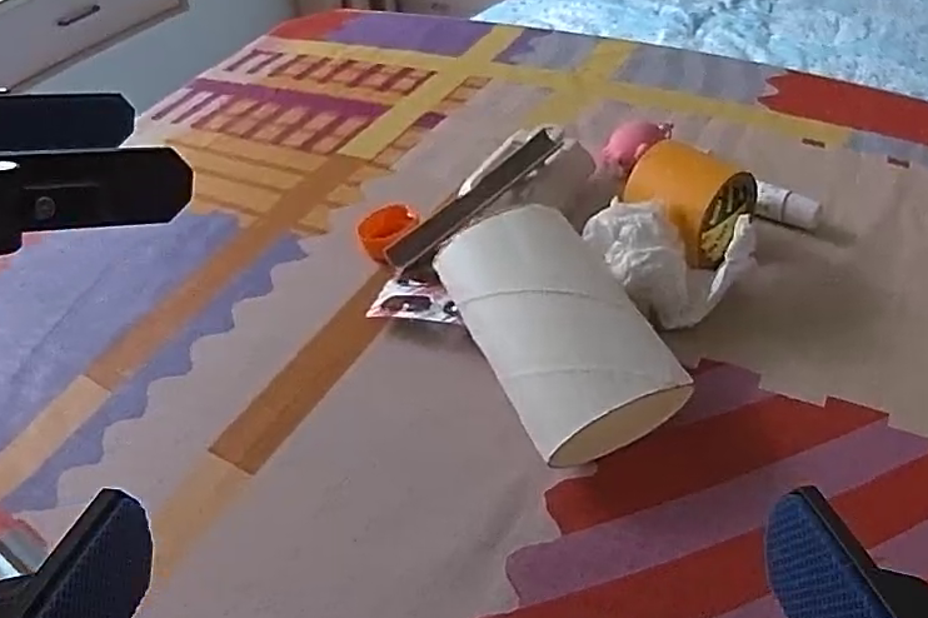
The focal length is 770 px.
closer to camera: the white tissue at (642, 247) or the white cardboard roll at (585, 370)?
=> Between the white cardboard roll at (585, 370) and the white tissue at (642, 247), the nearer to the camera turns out to be the white cardboard roll.
Is the white cardboard roll at (585, 370)'s width under 4 cm? Write 1 for yes and 0 for no.
=> 0
Say how far the white tissue at (642, 247) is from the white cardboard roll at (585, 370). In centimeters, please. A rough figure will do.
=> The white tissue at (642, 247) and the white cardboard roll at (585, 370) sit about 7 cm from each other.
